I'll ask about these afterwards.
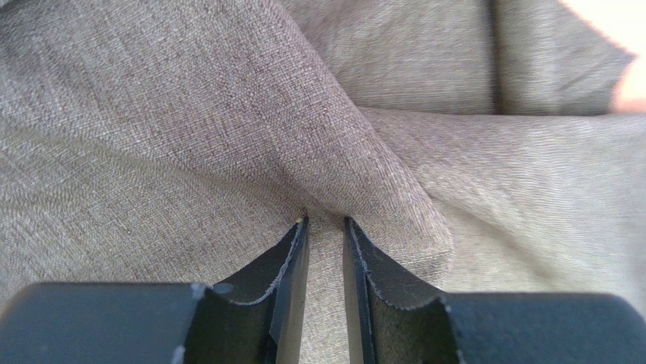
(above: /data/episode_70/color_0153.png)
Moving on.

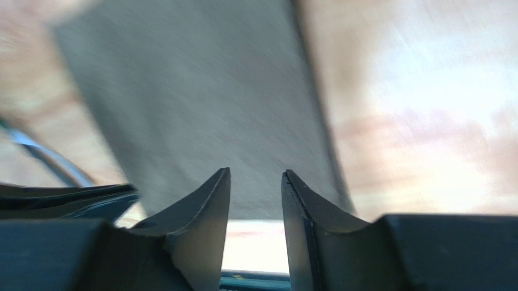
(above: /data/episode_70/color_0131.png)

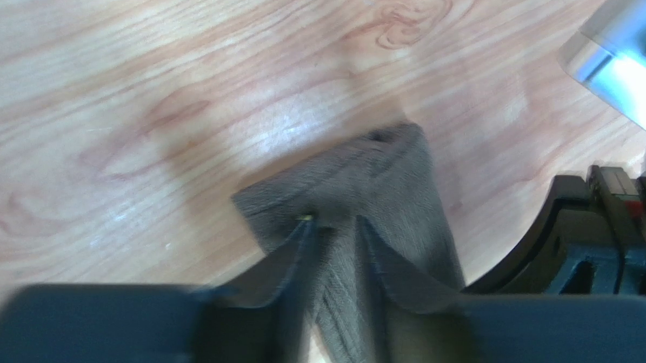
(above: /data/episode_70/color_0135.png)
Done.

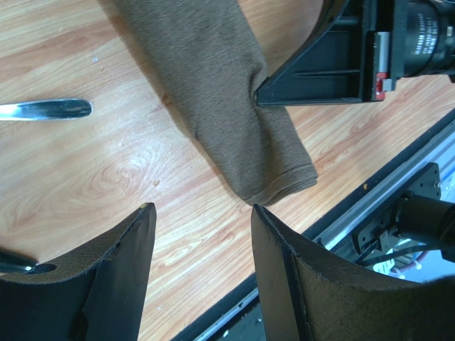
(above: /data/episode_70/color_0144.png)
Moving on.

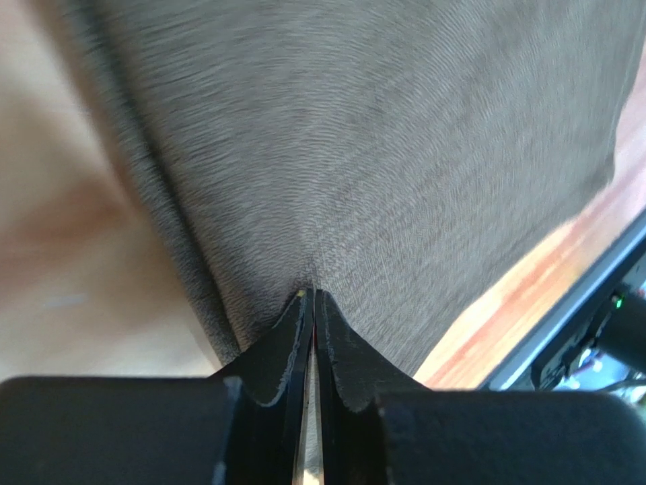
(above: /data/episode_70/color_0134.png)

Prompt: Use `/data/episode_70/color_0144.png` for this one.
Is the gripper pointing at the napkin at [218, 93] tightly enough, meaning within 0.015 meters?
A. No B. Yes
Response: A

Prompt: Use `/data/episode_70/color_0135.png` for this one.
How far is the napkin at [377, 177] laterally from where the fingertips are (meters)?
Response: Right: 0.019 meters.

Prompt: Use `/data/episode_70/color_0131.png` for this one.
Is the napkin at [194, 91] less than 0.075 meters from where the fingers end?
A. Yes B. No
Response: B

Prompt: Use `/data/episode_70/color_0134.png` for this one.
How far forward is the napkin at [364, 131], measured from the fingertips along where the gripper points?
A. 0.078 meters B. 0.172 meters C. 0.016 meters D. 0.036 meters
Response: D

